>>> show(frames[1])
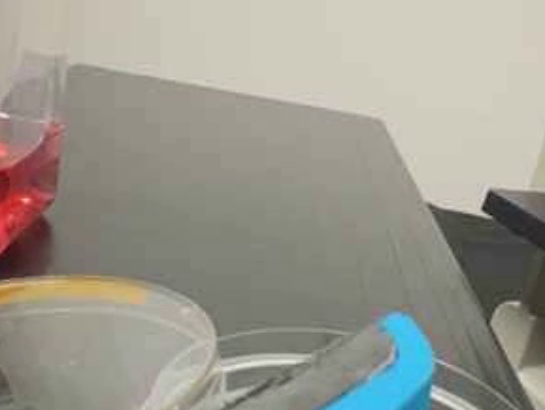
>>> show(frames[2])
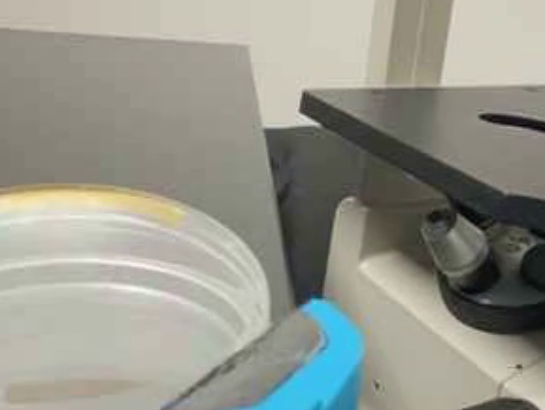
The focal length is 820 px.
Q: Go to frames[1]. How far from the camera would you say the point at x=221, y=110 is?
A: Estimated at 58.7 centimetres.
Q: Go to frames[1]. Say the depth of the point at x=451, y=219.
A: That's 106.4 centimetres.
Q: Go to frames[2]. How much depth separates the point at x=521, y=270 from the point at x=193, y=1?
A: 71.9 centimetres.
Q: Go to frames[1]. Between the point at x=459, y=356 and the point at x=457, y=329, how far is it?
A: It's about 2.2 centimetres.
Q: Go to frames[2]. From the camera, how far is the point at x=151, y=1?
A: About 107.6 centimetres from the camera.
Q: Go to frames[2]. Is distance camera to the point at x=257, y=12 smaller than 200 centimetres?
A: Yep
